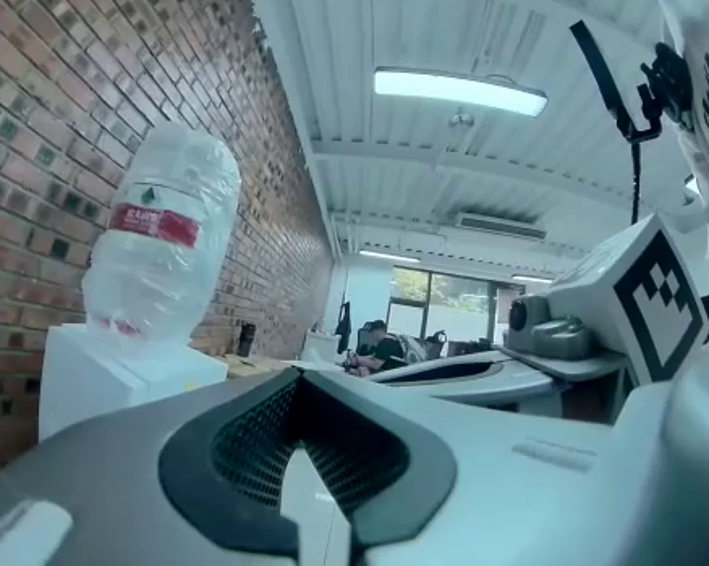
Q1. Say how far the lit ceiling light near <458, 92> is from the surface at <405, 188>. Use m. Just the number.
A1. 1.92

Q2. Is the surface at <84, 277> further back in the scene than the lit ceiling light near <458, 92>? Reply YES or NO.
A2. NO

Q3. From the camera's point of view, which is nearer: the surface at <327, 125> or the surface at <405, 219>?
A3. surface at <327, 125>

Q4. Are the camera and the surface at <381, 285> separated by more than 2 m? Reply YES or NO.
A4. YES

Q5. I'm wondering how far the surface at <266, 414> is from the surface at <381, 285>. Use m. Just the number.
A5. 4.84

